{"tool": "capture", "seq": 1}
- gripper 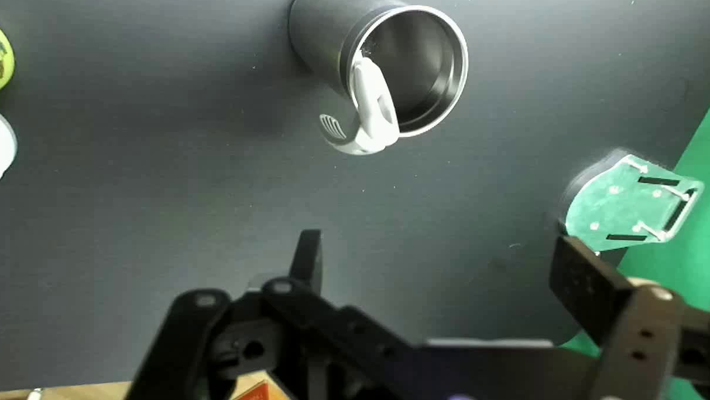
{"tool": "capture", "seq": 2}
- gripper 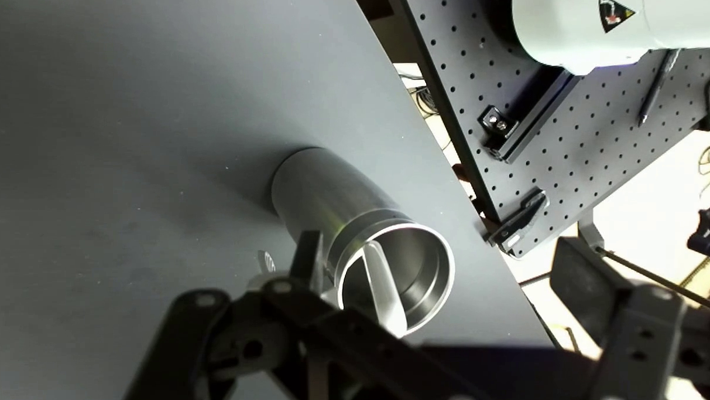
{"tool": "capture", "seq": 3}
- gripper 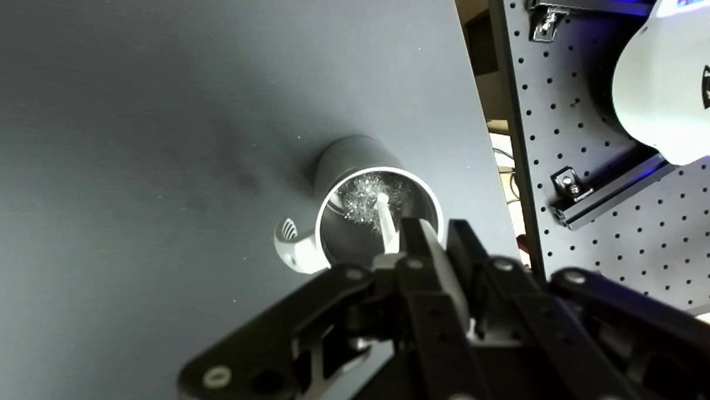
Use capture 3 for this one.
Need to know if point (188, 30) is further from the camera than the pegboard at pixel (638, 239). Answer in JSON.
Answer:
{"estimate": false}
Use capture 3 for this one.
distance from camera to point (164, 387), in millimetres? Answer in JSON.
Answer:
{"estimate_mm": 545}
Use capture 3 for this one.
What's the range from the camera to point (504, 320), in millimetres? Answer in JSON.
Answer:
{"estimate_mm": 107}
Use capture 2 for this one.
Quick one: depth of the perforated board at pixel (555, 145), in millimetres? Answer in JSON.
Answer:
{"estimate_mm": 588}
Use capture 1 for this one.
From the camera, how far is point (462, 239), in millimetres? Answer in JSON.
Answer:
{"estimate_mm": 685}
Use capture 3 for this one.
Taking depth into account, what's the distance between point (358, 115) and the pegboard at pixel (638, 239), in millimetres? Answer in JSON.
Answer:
{"estimate_mm": 389}
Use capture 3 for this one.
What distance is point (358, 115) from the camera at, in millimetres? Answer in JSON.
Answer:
{"estimate_mm": 491}
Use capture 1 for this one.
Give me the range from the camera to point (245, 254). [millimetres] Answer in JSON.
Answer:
{"estimate_mm": 584}
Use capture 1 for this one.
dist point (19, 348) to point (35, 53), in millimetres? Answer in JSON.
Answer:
{"estimate_mm": 383}
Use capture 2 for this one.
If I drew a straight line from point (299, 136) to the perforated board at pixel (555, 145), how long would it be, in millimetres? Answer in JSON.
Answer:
{"estimate_mm": 358}
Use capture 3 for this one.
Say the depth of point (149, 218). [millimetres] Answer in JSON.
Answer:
{"estimate_mm": 499}
